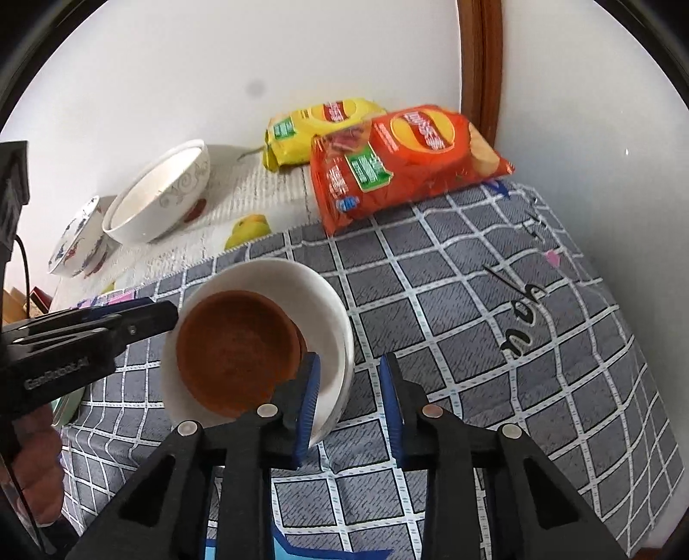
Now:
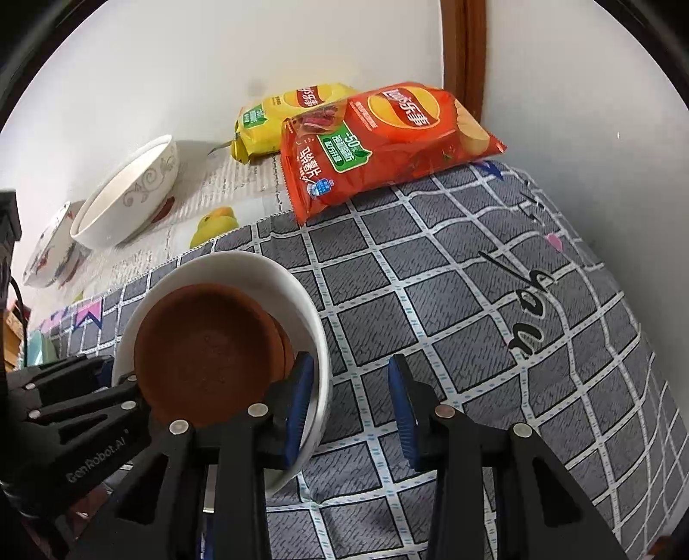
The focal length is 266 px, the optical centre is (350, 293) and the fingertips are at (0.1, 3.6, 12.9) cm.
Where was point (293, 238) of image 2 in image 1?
[321, 246]
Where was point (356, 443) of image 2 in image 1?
[370, 420]
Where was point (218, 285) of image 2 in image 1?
[250, 292]
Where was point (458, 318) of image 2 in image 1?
[460, 322]
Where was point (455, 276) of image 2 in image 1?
[459, 286]
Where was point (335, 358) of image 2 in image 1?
[356, 351]
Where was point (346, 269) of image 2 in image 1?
[367, 276]
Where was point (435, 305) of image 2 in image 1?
[441, 310]
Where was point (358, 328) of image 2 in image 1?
[375, 326]
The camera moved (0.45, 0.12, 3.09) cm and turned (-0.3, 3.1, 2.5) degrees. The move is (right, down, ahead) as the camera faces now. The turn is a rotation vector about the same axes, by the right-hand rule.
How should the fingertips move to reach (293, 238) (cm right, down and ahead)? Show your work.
Match in image 1: (321, 246)
Lens distortion: too large to triangulate
Depth: about 20.1 cm
Right of the camera: about -4.5 cm
Down from the camera: about -4.3 cm
From the fingertips = (right, down, depth) - fingertips = (-4.5, -4.3, 20.1) - (0.1, 3.6, 12.9) = (-4.6, -7.9, 7.2) cm
Is that point where the fingertips would close? no
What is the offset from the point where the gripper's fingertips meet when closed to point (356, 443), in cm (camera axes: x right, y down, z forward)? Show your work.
Match in image 1: (370, 420)
Lens distortion: too large to triangulate
Depth: about 11.5 cm
Right of the camera: about 0.3 cm
Down from the camera: about 7.3 cm
From the fingertips = (right, down, depth) - fingertips = (0.3, 7.3, 11.5) - (0.1, 3.6, 12.9) = (0.2, 3.7, -1.4) cm
Is that point where the fingertips would close? no
